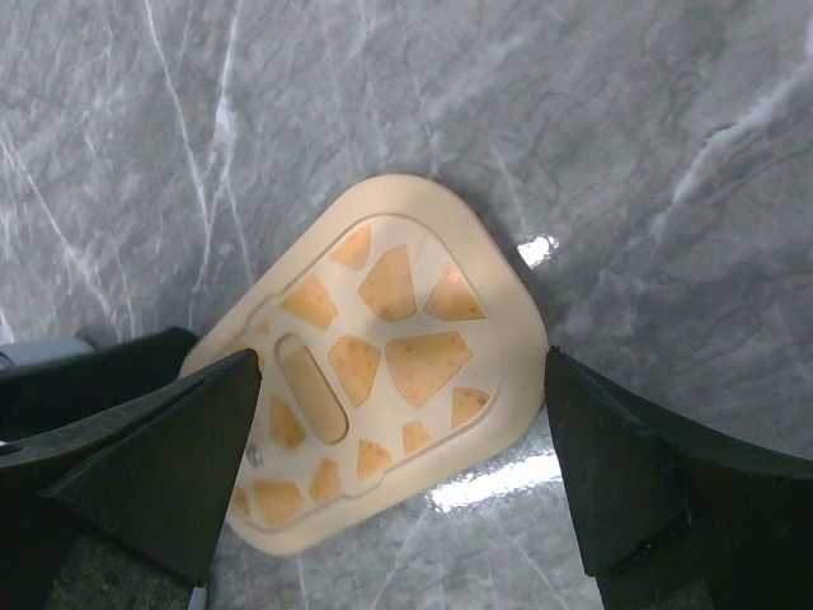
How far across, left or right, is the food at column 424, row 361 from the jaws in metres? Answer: right: 0.008 m
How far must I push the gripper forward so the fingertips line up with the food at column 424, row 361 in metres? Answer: 0.011 m
